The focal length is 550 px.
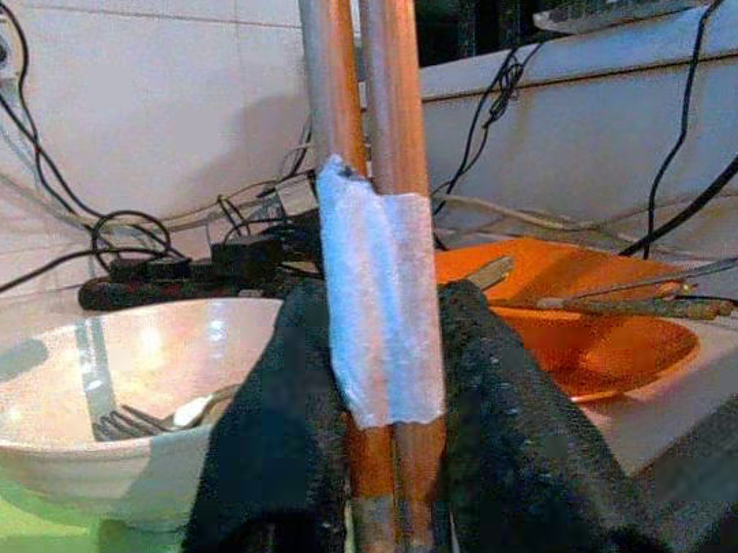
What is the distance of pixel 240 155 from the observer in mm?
760

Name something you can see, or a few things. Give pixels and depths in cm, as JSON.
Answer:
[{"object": "white bowl", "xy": [119, 386], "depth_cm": 27.5}, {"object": "orange plate", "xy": [595, 346], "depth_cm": 34.5}]

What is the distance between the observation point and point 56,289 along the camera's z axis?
2.101 feet

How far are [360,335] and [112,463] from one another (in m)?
0.13

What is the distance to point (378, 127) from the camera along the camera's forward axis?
7.5cm

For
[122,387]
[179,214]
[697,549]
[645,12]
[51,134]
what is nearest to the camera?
[697,549]

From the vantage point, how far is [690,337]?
0.35 meters

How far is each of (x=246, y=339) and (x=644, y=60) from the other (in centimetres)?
38.8

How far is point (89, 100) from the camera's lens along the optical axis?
0.64 meters

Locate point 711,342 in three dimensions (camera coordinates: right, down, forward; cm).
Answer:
(23.4, 4.5, 38.5)

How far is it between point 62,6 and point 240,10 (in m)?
0.22

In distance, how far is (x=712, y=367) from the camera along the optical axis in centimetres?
35.2

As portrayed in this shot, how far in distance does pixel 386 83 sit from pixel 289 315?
0.04m

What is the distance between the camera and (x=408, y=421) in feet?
0.24

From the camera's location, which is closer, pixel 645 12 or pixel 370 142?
pixel 370 142

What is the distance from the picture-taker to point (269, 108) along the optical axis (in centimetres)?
77.4

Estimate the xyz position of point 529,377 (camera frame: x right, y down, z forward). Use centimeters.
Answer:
(2.0, 1.2, 6.9)

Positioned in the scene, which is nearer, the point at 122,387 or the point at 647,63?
the point at 122,387
